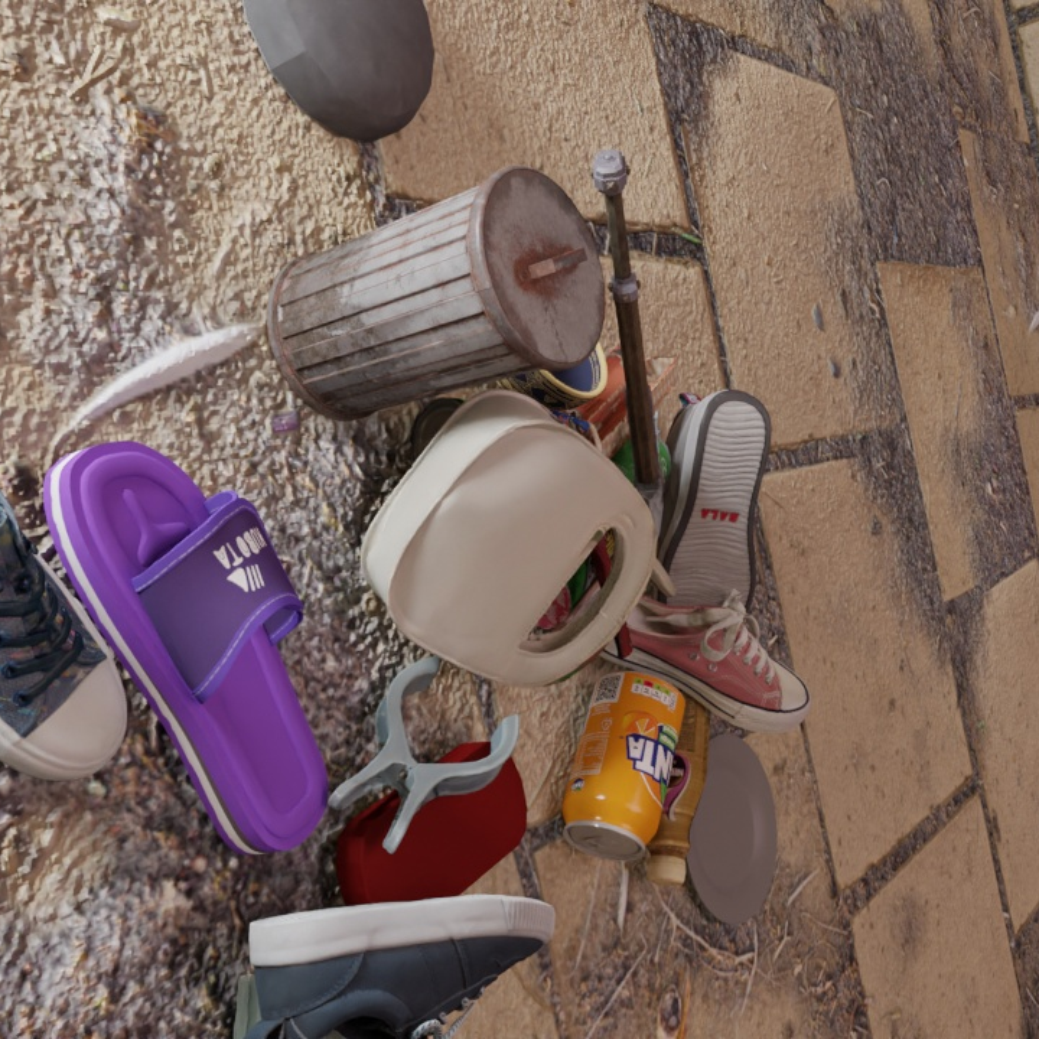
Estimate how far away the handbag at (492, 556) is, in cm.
95.0
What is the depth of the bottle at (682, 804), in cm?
116.1
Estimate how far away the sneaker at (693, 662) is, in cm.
115.3
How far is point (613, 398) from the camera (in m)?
1.145
